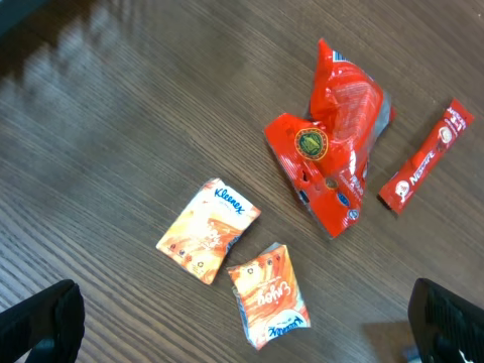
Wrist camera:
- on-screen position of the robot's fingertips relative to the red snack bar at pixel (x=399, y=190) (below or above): Below.
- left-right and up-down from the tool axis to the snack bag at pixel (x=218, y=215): Left by 0.022 m; down by 0.064 m.
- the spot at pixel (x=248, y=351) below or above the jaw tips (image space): Below.
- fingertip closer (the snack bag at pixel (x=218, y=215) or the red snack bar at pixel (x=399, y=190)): The snack bag.
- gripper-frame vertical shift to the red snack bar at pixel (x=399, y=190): Down by 0.078 m.
